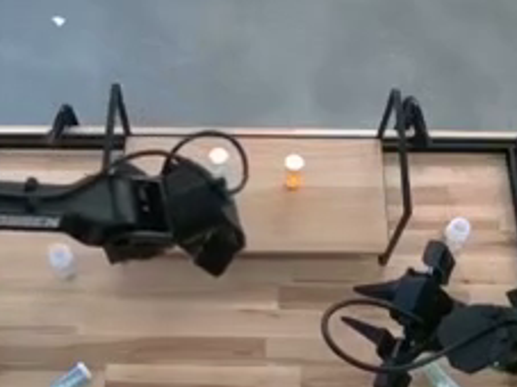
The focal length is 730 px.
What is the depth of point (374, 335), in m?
0.81
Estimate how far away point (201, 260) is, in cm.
93.2
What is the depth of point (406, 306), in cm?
73.2
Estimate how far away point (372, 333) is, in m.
0.81
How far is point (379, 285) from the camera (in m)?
0.84
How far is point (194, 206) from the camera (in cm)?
80.0
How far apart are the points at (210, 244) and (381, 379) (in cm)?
28.4
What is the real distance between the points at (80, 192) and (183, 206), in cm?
11.3
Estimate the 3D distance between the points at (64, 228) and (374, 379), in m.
0.36
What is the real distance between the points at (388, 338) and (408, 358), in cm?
3.1
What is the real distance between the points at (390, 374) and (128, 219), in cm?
31.9
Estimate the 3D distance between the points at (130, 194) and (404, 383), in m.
0.35
